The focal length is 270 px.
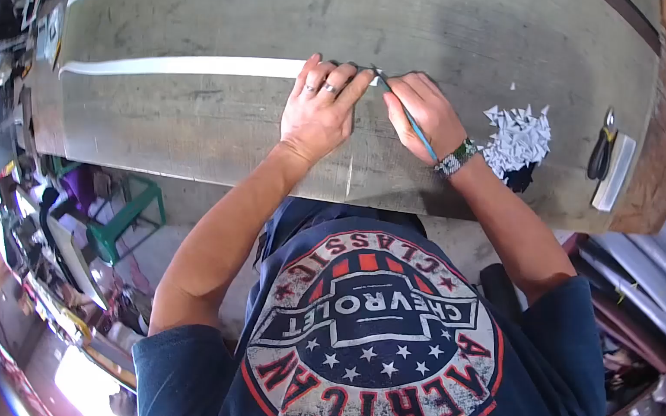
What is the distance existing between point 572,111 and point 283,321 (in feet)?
1.77

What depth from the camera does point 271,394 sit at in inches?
6.34

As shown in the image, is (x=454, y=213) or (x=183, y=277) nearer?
(x=183, y=277)

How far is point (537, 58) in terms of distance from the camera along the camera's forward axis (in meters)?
0.27

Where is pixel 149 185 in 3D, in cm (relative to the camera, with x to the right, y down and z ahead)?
(-120.4, -11.4, 142.6)

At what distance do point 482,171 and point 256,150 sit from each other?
1.087 ft

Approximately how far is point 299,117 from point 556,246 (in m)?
0.36

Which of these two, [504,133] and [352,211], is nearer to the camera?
[504,133]

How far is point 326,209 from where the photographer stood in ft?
1.65

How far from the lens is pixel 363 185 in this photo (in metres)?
0.42

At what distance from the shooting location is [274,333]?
21.6cm

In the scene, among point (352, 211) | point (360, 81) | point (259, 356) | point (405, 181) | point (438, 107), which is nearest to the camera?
point (259, 356)

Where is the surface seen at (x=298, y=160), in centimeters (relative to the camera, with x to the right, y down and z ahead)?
(-4.6, -6.1, 34.3)

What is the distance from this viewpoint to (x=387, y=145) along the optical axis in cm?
38.4

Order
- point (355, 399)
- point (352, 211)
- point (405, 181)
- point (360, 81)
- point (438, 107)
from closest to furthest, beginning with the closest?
point (355, 399) < point (438, 107) < point (360, 81) < point (405, 181) < point (352, 211)

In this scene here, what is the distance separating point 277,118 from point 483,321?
37.5cm

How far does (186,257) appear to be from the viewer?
237mm

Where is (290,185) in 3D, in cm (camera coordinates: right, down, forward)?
(-5.5, -2.8, 34.1)

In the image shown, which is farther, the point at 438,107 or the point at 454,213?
the point at 454,213

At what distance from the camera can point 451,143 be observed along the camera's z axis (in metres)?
0.29

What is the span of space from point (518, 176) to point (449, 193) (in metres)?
0.14

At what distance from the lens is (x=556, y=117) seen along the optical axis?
0.32m

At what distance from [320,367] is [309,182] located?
0.30 metres
